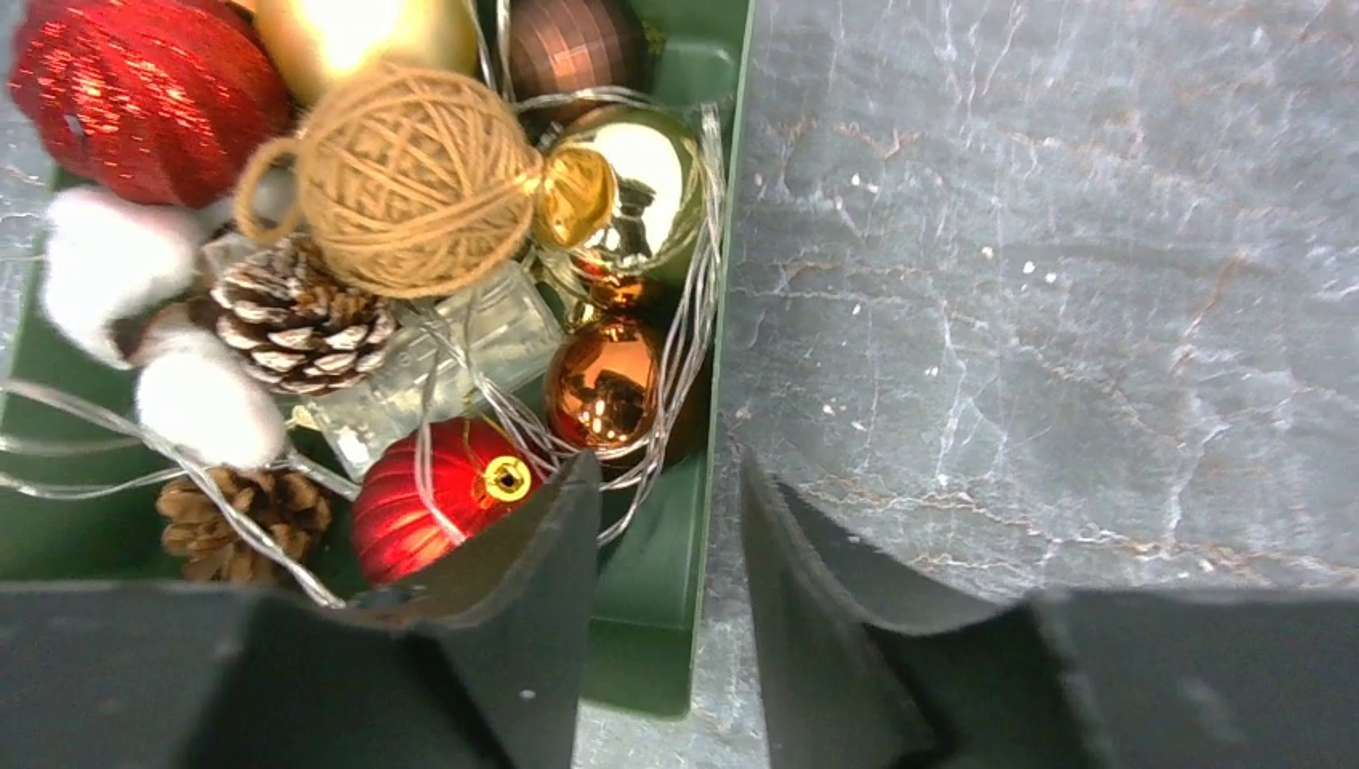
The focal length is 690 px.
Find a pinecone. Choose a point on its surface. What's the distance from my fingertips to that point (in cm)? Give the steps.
Where the fingertips would meet: pixel (670, 466), depth ≈ 14.9 cm
Pinecone: pixel (308, 327), depth ≈ 17.1 cm
Forward = object depth − fingertip depth = 17.1 − 14.9 = 2.2 cm
Right of the fingertips ≈ -9.0 cm
Down from the fingertips ≈ -3.2 cm
Distance = √(forward² + right² + down²) = √(2.2² + (-9.0)² + (-3.2)²) = 9.8 cm
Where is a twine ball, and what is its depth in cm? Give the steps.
Location: (417, 164)
Opposite edges: (348, 283), (446, 72)
Span in pixels = √((446 − 348)² + (283 − 72)²) = 233 px
True span ≈ 5.6 cm
Distance from the camera = focal length × true span ÷ span in pixels = 690 × 5.6 ÷ 233 = 16.6 cm
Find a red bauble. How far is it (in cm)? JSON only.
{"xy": [148, 88], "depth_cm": 15.6}
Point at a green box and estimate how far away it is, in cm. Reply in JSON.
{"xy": [68, 540], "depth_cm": 19.5}
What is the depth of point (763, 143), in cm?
22.8
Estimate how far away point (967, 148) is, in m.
0.222
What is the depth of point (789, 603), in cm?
8.6
